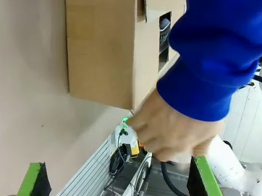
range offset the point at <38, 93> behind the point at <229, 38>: 119 mm.
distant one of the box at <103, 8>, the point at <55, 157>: The point at <55, 157>.
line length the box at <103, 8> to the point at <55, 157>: 242 mm.
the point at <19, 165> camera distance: 318 mm.
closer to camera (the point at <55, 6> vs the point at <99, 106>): The point at <55, 6>.
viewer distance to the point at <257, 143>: 3093 mm.
